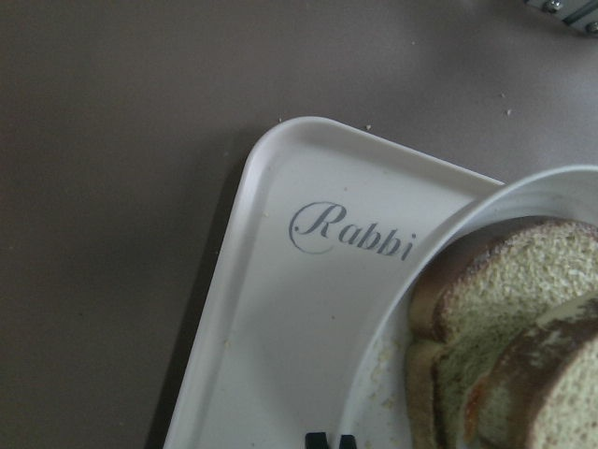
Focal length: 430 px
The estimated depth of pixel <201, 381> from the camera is 197 mm.
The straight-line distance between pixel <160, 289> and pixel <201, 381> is 45 mm.
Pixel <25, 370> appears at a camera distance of 182 mm.
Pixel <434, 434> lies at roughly 154 mm from the camera.
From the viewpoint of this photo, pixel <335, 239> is 219 mm away.
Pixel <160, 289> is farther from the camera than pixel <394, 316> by 29 mm.
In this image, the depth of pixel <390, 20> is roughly 239 mm.
